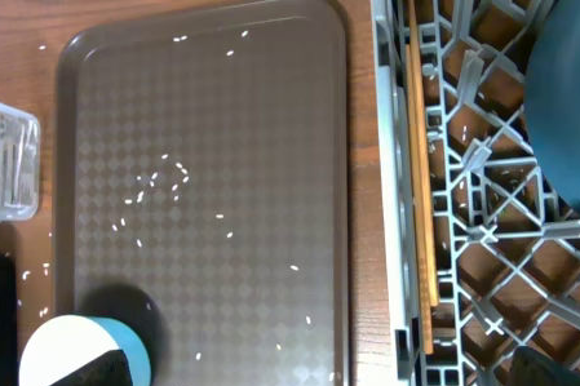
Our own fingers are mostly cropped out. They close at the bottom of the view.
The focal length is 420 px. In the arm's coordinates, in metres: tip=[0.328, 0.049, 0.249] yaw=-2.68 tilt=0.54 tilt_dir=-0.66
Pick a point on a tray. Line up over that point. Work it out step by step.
Tray: pixel (202, 156)
Going straight down, the gripper lands at: (391, 303)
Error right in the image ≈ -0.184 m
Error up in the image ≈ 0.117 m
Image right, in the arm's axes = (cos(yaw), sin(yaw)) = (cos(-2.68), sin(-2.68)) = (-0.895, -0.445)
Image up, in the arm's axes = (-sin(yaw), cos(yaw)) = (0.445, -0.895)
Move = error right × image right + error up × image up = -0.184 × (-0.895, -0.445) + 0.117 × (0.445, -0.895) = (0.217, -0.023) m
Goal = tip + move = (0.328, 0.049) + (0.217, -0.023) = (0.545, 0.026) m
Length of the move = √(0.217² + (-0.023)²) = 0.218 m
Lined up to begin with (within 0.02 m)? 0.218 ≥ 0.02, so no
